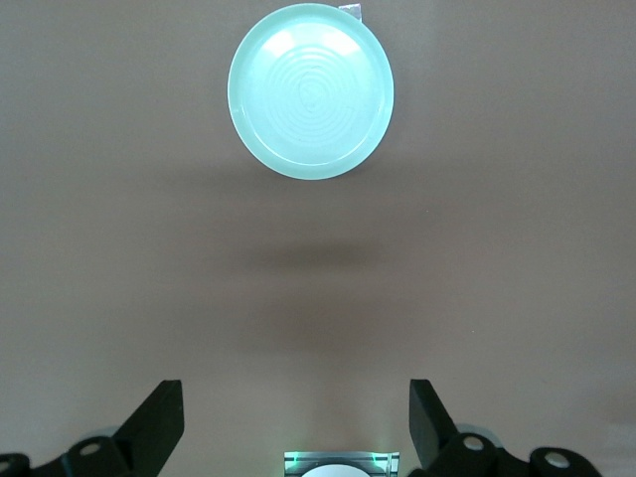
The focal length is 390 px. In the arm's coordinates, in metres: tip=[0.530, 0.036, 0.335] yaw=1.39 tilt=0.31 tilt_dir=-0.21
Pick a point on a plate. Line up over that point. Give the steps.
Plate: at (310, 81)
Going straight down, the gripper lands at: (313, 187)
Offset right in the image ≈ 0.000 m
Offset up in the image ≈ 0.121 m
Image right, in the arm's axes = (cos(yaw), sin(yaw)) = (cos(1.39), sin(1.39)) = (0.180, 0.984)
Image up, in the arm's axes = (-sin(yaw), cos(yaw)) = (-0.984, 0.180)
Move = offset right * image right + offset up * image up = 0.000 * (0.180, 0.984) + 0.121 * (-0.984, 0.180) = (-0.119, 0.022) m
New position = tip + move = (0.530, 0.036) + (-0.119, 0.022) = (0.411, 0.058) m
Distance to move = sqrt((-0.119)^2 + 0.022^2) = 0.121 m
Already lined up (within 0.02 m)? 0.121 >= 0.02, so no
